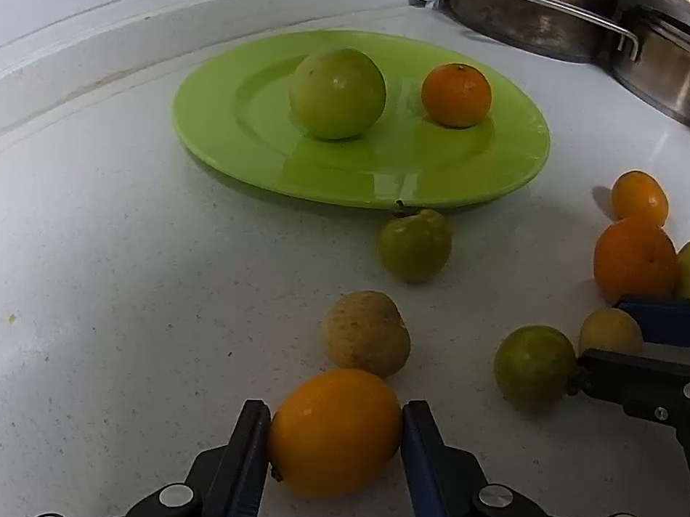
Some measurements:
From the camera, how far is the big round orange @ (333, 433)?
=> about 10.6 centimetres
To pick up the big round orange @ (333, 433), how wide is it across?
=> about 3.7 centimetres
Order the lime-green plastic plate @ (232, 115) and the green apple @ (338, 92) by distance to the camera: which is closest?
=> the green apple
